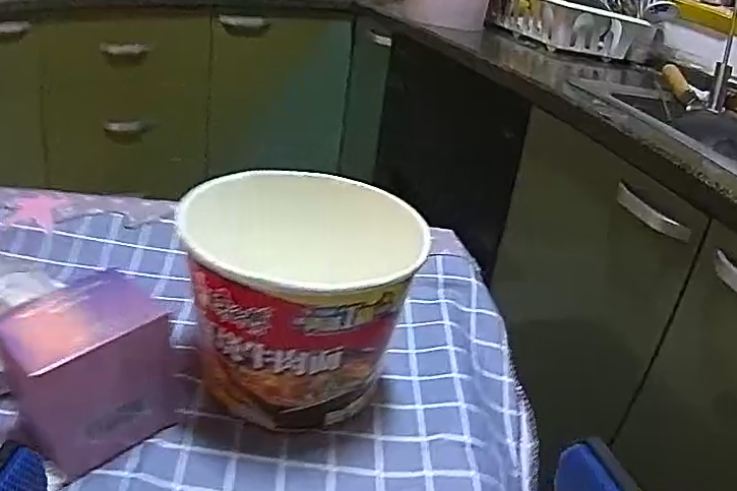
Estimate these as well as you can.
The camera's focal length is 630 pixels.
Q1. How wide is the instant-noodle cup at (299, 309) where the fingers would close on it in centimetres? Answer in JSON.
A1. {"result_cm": 10.3}

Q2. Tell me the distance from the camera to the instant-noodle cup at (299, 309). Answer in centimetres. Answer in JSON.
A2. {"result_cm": 28.7}

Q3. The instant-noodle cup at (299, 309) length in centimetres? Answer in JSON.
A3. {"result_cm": 14.7}

